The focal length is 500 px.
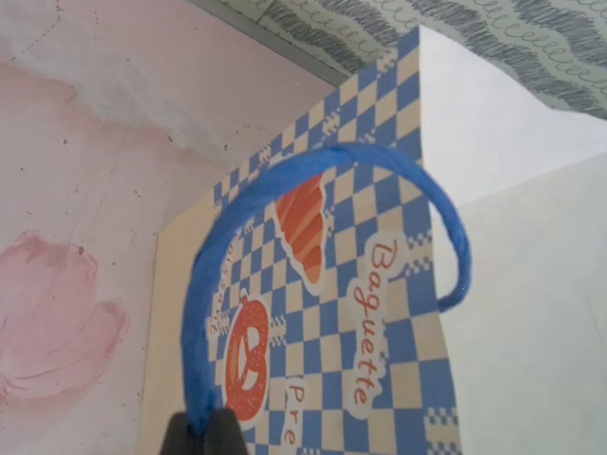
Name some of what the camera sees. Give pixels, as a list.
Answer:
- blue cord handle (273,177)

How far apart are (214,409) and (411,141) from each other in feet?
0.42

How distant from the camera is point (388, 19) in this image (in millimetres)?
543

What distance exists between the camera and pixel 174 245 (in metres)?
0.39

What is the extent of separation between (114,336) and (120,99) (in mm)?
191

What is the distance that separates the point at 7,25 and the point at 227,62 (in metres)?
0.21

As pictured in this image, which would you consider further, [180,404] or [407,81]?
[180,404]

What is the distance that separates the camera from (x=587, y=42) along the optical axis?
54.8 centimetres

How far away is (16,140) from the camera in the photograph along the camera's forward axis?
0.36 metres

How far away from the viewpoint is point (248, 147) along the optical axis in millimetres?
488

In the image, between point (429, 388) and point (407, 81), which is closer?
point (429, 388)

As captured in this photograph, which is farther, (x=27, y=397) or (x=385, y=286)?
(x=27, y=397)

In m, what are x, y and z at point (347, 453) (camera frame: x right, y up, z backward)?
(0.012, -0.069, -0.187)

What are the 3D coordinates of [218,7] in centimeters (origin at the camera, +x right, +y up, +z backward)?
(-9.6, 23.3, -53.5)

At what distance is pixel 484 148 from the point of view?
268 millimetres

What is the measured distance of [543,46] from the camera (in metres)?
0.56

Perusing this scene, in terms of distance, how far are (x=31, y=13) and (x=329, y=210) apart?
34.6cm

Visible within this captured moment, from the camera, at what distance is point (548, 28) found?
0.54 metres
